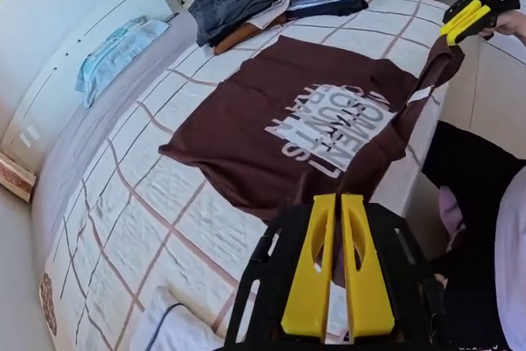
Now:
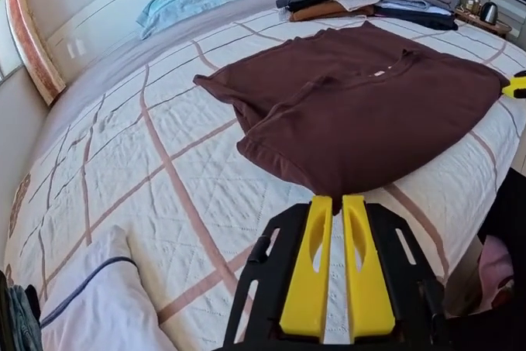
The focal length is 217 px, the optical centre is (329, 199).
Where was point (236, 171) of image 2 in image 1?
[221, 221]
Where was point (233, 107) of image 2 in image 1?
[200, 169]
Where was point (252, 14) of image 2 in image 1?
[179, 54]
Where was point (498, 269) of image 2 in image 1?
[454, 214]
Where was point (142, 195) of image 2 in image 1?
[165, 258]
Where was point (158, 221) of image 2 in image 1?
[186, 271]
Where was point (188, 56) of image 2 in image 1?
[142, 123]
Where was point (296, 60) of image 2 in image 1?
[231, 106]
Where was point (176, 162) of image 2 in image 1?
[178, 226]
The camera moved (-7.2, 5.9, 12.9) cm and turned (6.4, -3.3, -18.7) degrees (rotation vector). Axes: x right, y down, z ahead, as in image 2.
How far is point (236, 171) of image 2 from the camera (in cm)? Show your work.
Same point in image 1: (221, 221)
Lens distortion: too large to triangulate
Depth ≈ 27.4 cm
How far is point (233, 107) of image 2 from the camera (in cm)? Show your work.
Same point in image 1: (200, 169)
Lens distortion: too large to triangulate
Depth ≈ 35.0 cm
